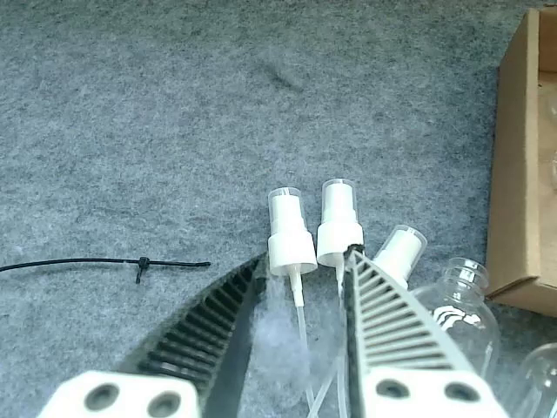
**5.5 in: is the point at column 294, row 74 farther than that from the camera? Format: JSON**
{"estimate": true}

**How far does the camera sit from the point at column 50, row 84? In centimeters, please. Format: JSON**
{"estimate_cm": 26}

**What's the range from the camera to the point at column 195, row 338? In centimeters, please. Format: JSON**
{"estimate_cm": 10}

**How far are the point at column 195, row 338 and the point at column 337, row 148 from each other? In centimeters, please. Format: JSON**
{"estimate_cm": 16}

